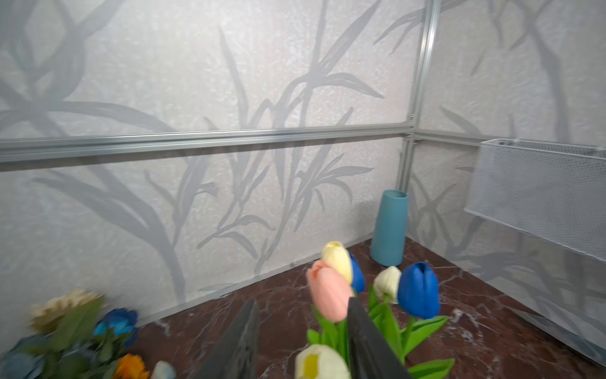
is the camera less than 50 mm away from the white bloom at [321, 364]
Return a boolean.
Answer: false
Depth reading at pixel [500, 29]?
Answer: 555 mm
From pixel [482, 137], how far is the white bloom at [321, 364]?
Answer: 734 mm
Is pixel [367, 160] less than 400 mm from the camera? Return a boolean.
Answer: false
Which sits closer to the camera, pixel [530, 89] or pixel [397, 101], in this frame?
Answer: pixel [530, 89]
If I'm looking through this camera, how far away is pixel [359, 123]?
Answer: 690 mm
How far does pixel [507, 26] lie from the point of view of this shot?
Answer: 542 mm
Next, the distance between pixel [500, 29] and pixel [359, 123].
Answer: 406 mm
